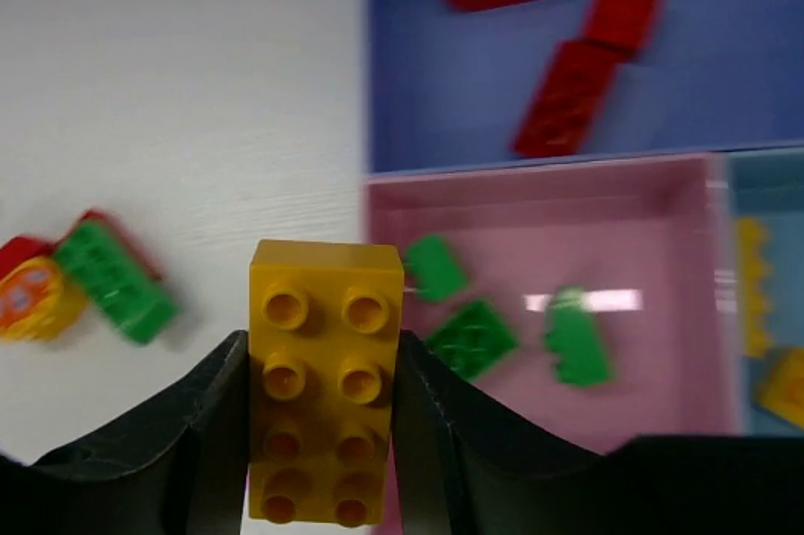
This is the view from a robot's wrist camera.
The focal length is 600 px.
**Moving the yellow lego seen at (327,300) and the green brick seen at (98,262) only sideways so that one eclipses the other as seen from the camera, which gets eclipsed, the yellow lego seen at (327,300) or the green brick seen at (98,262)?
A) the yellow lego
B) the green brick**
B

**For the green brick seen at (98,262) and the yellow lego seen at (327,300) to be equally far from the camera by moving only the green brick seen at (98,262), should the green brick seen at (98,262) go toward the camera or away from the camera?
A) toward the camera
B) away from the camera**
A

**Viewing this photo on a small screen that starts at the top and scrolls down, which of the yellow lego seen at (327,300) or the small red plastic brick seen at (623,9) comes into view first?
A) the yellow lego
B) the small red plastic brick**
B

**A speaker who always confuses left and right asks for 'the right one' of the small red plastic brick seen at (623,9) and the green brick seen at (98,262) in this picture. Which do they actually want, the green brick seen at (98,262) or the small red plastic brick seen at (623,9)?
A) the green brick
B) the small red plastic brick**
A

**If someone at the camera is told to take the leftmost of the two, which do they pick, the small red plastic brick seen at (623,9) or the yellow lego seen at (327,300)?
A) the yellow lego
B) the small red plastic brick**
A

